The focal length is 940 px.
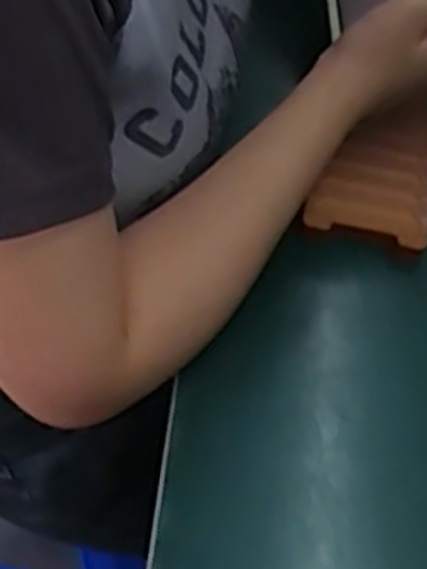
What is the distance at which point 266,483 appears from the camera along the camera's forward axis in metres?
0.60

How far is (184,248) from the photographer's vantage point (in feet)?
1.62

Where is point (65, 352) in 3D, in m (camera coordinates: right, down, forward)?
(-0.072, 0.033, 0.455)

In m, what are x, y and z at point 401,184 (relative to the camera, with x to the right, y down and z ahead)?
(0.114, -0.061, 0.580)

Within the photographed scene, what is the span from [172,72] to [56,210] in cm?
12.4

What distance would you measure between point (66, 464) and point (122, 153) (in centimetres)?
27.5

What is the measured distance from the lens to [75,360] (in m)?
0.46

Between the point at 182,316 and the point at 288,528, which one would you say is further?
the point at 288,528

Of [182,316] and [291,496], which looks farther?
[291,496]

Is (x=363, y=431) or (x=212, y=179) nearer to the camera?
(x=212, y=179)

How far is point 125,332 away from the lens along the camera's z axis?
1.537ft

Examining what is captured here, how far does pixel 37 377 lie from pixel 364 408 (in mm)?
231

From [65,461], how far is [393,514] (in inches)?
9.38

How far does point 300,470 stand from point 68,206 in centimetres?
26.9

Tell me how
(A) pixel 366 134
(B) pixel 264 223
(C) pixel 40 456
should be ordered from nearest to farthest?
1. (B) pixel 264 223
2. (A) pixel 366 134
3. (C) pixel 40 456

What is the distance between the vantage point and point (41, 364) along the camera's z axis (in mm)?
458

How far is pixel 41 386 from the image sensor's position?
1.546ft

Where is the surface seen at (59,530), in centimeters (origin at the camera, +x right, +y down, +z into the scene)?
(-12.2, 19.4, 73.8)

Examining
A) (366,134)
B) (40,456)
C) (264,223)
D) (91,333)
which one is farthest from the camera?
(40,456)

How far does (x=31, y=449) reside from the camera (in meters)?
0.68

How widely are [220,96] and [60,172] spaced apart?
16.5 cm

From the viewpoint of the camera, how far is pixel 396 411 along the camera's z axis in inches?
23.58

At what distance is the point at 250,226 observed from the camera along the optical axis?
1.644 ft
